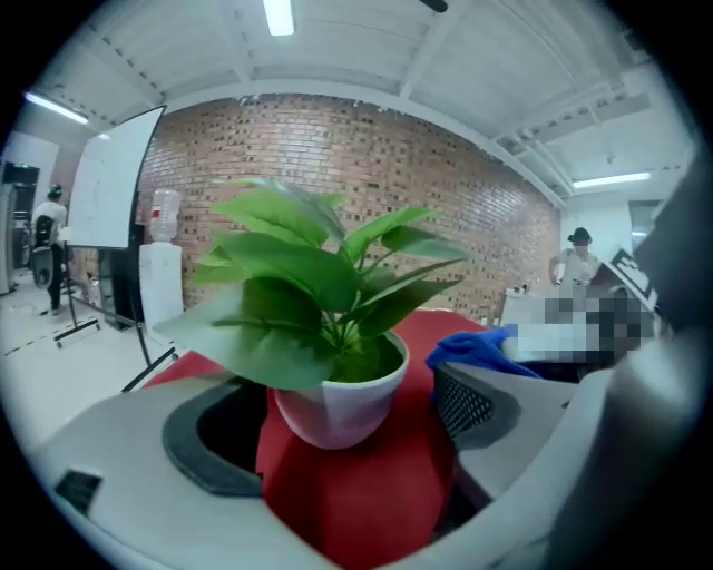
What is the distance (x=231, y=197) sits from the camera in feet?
4.47

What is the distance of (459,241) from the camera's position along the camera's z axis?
6.035 ft

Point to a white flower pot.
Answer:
(340,406)

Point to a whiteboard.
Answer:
(110,184)
